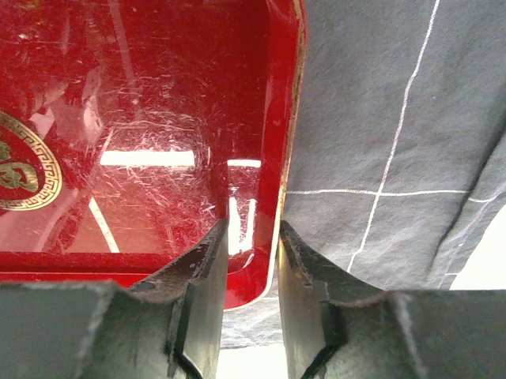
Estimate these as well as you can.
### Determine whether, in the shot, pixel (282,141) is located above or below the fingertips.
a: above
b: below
a

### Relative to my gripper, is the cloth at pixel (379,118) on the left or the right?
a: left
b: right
b

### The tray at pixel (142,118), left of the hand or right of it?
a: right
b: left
b

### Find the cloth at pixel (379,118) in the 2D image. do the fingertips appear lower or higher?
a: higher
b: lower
b

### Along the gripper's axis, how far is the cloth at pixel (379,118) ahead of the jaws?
2.0 cm

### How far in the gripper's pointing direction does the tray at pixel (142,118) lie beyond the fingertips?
1.4 cm

